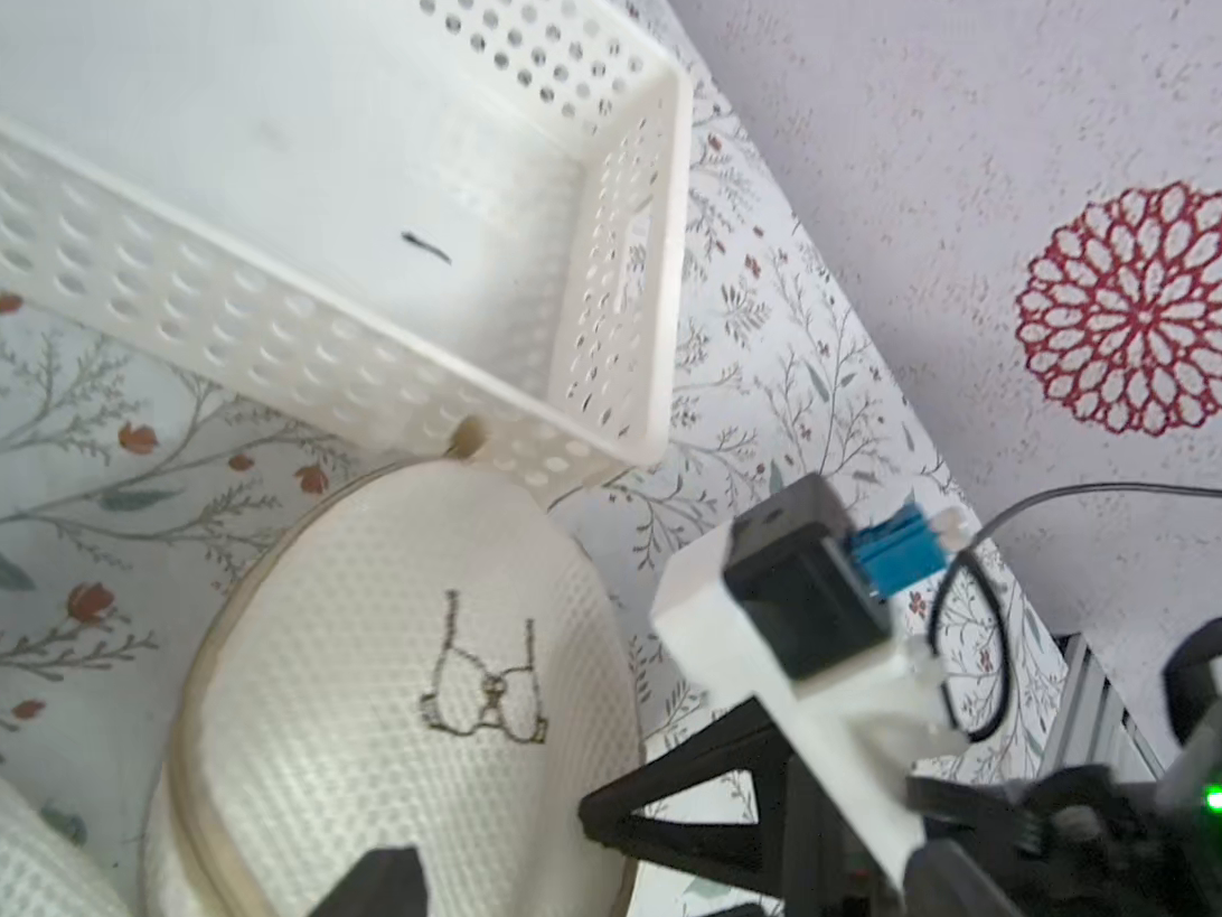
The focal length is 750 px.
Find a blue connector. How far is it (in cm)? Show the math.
Pixel: (895, 552)
Endpoints: (861, 573), (933, 530)
Apparent span = √((933 - 861)² + (573 - 530)²) = 84 px
Actual span ≈ 1.9 cm
Depth = focal length × actual span / apparent span = 750 × 1.9 / 84 = 17.0 cm
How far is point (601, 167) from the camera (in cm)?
42.6
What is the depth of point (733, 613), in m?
0.17
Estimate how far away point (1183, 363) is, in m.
0.54
